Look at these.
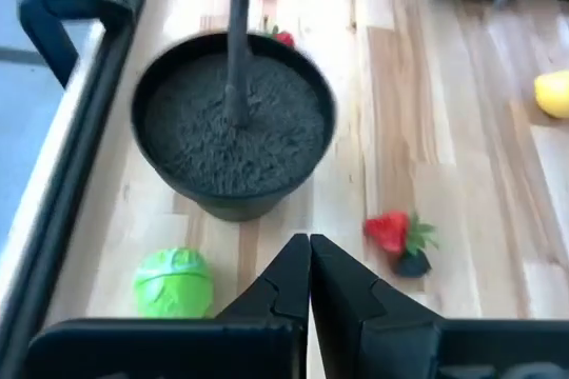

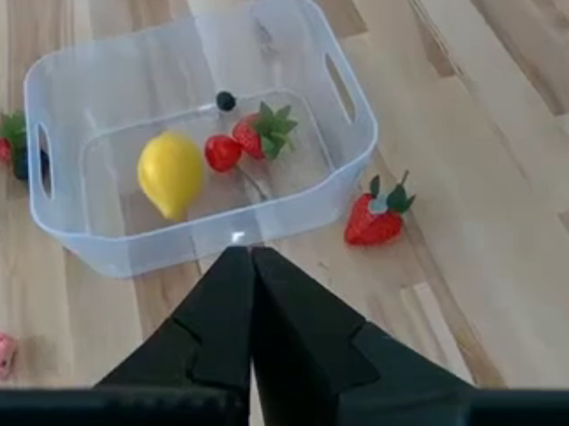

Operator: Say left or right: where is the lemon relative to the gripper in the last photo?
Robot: left
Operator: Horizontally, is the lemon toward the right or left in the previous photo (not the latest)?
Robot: right
